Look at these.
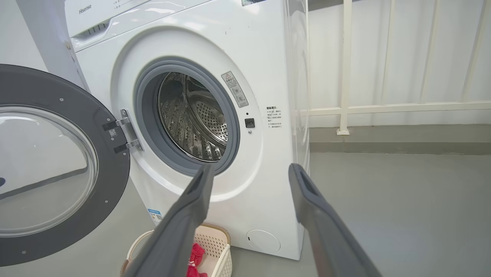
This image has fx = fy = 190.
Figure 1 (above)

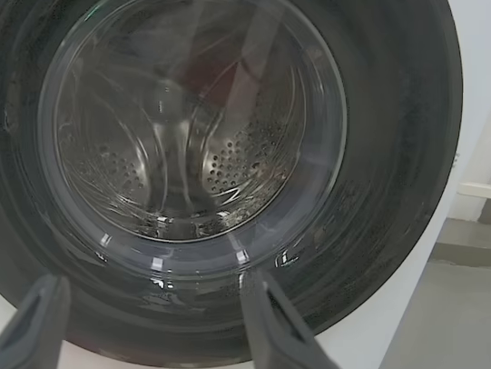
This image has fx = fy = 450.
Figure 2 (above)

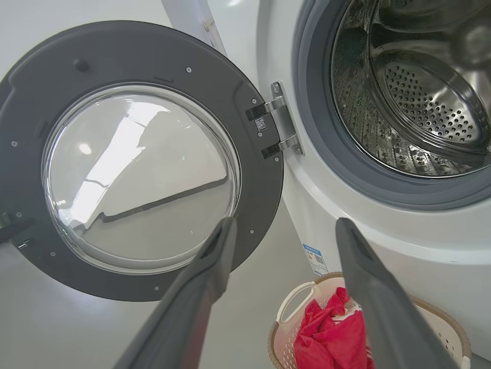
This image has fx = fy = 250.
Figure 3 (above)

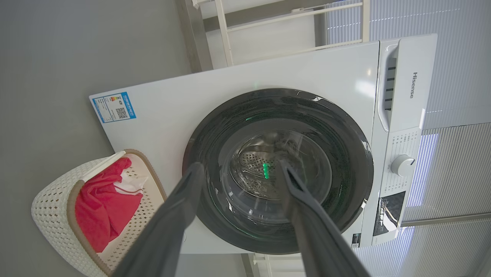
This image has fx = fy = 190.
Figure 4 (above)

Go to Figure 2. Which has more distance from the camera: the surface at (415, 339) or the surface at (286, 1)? surface at (415, 339)
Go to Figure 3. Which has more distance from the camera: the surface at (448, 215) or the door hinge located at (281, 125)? door hinge located at (281, 125)
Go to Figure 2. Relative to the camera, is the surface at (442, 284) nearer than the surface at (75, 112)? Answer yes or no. No.
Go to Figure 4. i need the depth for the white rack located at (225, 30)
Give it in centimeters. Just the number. 89.4
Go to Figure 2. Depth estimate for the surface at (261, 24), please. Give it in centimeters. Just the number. 39.5
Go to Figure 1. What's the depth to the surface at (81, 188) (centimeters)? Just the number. 46.9
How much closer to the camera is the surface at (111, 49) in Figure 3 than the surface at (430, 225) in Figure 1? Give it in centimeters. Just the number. 21.3
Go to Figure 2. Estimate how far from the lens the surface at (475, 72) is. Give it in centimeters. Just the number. 45.3
